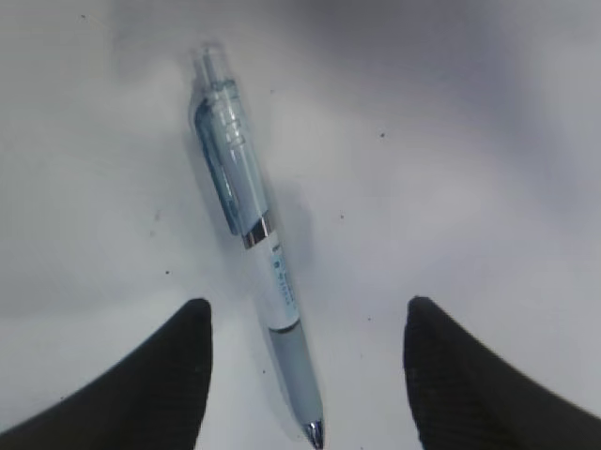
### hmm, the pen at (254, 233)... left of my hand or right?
left

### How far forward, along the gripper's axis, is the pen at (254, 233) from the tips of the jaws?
3.3 cm

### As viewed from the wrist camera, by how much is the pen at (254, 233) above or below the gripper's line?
up by 1.3 cm

